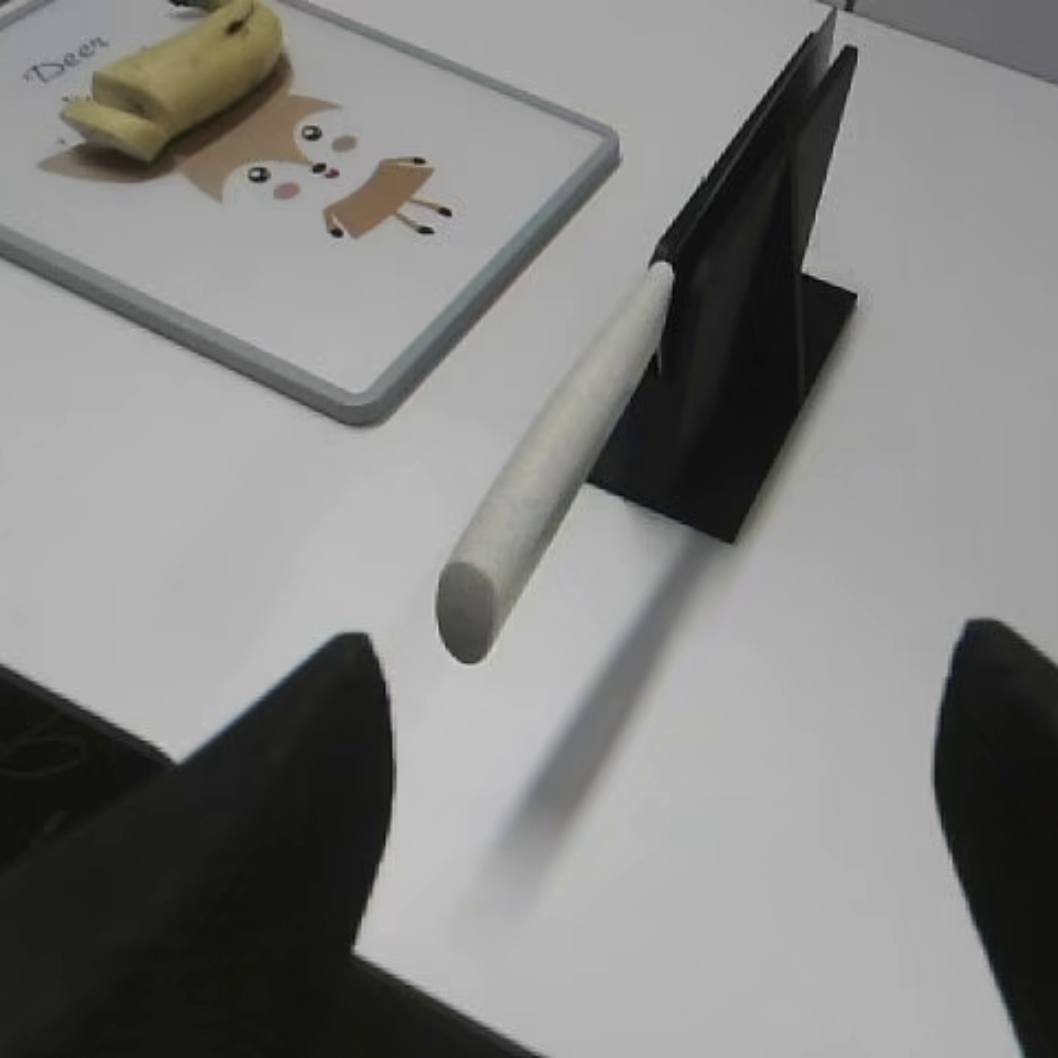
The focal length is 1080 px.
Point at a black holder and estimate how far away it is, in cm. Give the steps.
Location: (746, 331)
Edges: (646, 504), (854, 71)
Apparent size = √((854 - 646)² + (504 - 71)²) = 480 px
True size ≈ 18.9 cm
Distance = focal length × true size / apparent size = 1080 × 18.9 / 480 = 42.5 cm
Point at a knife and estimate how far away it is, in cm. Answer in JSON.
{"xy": [554, 459], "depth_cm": 28.8}
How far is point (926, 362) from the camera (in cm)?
49.4
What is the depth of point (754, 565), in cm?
41.9
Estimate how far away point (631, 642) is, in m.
0.393
